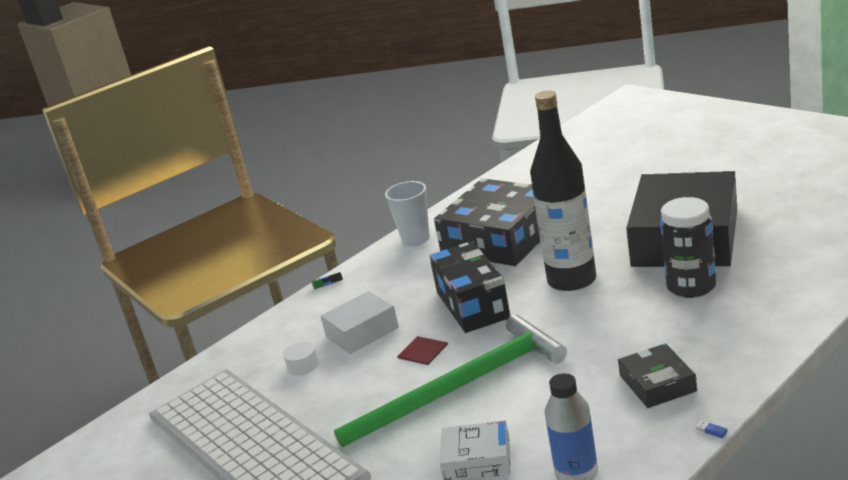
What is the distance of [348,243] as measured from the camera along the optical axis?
347.6 centimetres

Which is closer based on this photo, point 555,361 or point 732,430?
point 732,430

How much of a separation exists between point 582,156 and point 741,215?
38.3 centimetres

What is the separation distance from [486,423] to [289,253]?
3.888ft

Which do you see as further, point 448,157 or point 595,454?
point 448,157

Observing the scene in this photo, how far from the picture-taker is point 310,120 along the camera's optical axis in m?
4.48

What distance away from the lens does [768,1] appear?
4.46 m

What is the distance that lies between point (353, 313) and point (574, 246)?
13.37 inches

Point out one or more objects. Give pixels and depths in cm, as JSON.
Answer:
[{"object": "USB stick", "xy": [712, 429], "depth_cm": 131.7}, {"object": "box", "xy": [470, 286], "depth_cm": 158.7}]

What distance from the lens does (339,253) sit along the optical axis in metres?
3.43

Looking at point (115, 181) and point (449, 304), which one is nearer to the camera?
point (449, 304)

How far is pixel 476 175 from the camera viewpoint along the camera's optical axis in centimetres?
373.8

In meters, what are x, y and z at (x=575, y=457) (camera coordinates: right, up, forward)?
(0.173, -0.248, 1.268)

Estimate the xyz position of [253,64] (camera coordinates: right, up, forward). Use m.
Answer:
(-0.757, 0.780, 4.929)

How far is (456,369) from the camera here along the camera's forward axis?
1.49 metres

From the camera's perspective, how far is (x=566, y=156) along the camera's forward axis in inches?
61.89

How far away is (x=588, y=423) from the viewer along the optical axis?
1259mm

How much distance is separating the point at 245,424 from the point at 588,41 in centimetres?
347.2
